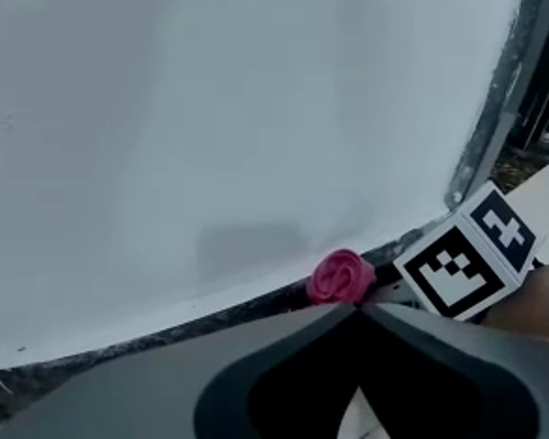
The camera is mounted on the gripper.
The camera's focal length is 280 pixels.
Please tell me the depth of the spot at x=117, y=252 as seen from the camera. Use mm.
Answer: 206
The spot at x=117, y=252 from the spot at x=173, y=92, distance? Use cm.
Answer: 12.0
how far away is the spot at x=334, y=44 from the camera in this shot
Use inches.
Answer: 6.6
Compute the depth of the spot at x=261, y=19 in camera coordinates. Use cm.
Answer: 14.4
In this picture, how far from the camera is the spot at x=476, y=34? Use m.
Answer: 0.204
